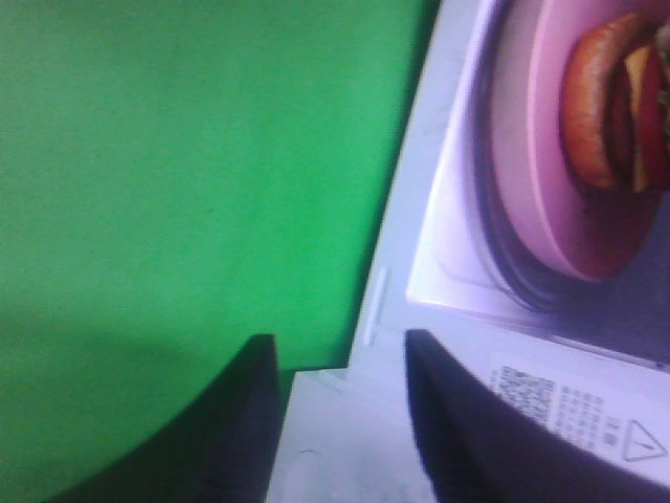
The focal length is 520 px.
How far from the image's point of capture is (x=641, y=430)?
8.0 cm

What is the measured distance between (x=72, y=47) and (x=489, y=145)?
0.631ft

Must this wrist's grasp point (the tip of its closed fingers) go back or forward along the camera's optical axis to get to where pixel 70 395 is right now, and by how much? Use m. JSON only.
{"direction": "back", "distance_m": 0.038}

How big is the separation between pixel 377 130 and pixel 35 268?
0.577 ft

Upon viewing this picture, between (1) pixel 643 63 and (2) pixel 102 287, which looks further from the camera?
(1) pixel 643 63

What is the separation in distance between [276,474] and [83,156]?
165mm

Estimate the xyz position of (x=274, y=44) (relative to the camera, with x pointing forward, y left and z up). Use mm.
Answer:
(232, 27, 82)

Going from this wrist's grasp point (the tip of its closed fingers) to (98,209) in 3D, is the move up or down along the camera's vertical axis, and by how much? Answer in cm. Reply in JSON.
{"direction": "up", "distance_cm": 4.0}

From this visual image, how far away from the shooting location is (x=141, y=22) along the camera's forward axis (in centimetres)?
19.3

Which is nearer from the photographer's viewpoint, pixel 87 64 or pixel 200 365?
pixel 87 64

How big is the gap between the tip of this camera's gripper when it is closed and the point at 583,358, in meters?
0.085

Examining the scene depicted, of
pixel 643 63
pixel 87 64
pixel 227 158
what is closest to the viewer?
pixel 87 64

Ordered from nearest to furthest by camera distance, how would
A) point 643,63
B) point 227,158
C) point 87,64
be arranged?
1. point 87,64
2. point 227,158
3. point 643,63

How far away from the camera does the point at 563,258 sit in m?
0.274

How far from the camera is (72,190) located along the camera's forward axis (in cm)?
18.5

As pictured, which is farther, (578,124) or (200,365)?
(578,124)

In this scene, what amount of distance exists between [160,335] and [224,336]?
31mm

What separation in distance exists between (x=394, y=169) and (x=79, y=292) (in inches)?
6.93

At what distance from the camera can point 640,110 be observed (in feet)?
0.944

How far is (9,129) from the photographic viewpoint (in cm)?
17.0

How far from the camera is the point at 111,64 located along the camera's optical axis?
187 millimetres

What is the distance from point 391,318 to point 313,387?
0.161 ft

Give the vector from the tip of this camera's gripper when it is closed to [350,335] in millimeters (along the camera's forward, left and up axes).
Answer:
(175, -8, -28)

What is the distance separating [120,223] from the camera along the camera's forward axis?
7.82 inches

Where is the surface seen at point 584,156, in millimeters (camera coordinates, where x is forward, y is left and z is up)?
(314, -148, 45)

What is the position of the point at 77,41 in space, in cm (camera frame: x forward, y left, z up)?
(17.9, 8.7, 6.4)

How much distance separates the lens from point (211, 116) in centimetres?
21.7
